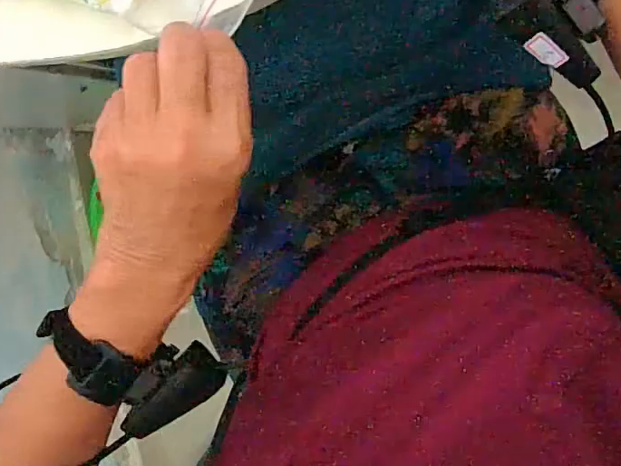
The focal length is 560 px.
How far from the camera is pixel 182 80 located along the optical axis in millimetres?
226

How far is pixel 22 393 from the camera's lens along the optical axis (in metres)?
0.292

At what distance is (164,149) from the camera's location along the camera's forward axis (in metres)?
0.226

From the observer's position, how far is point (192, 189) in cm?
23.4

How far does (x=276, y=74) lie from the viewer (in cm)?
46.2

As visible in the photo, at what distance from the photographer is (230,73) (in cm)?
24.3

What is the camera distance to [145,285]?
0.873 feet

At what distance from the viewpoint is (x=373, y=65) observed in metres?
0.448
